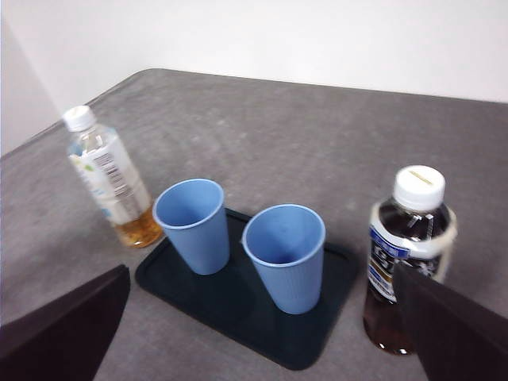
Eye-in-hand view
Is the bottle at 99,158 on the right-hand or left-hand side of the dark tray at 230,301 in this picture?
Left.
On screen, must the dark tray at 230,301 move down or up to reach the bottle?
Up.
